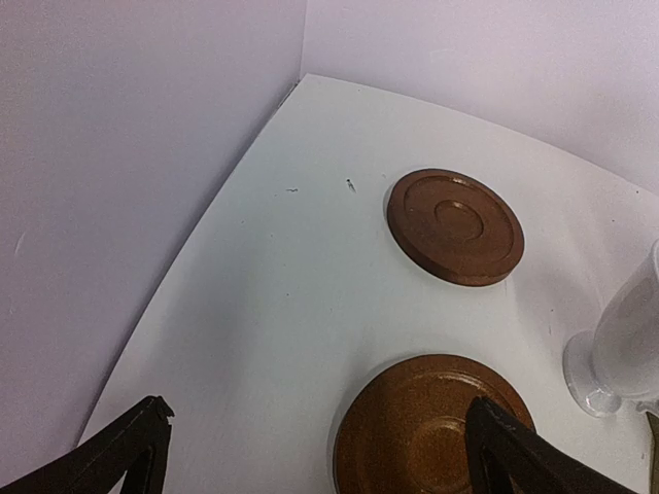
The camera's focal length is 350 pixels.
How far is the fingertip position from the brown coaster at x=456, y=228? -> approximately 0.189 metres
What is the lateral distance, with direction, from the gripper tips to the white cup? -> right 0.162 metres
Report the depth value at the white cup. -> approximately 0.140 metres
